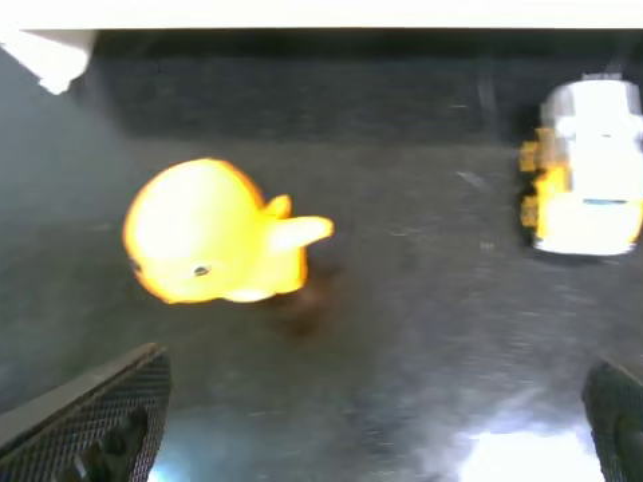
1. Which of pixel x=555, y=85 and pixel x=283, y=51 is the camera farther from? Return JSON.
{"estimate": "pixel x=283, y=51"}
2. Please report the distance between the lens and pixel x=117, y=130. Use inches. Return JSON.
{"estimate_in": 15.6}
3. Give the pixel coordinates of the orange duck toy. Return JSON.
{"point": [208, 251]}
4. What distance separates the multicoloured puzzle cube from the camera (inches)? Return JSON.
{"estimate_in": null}
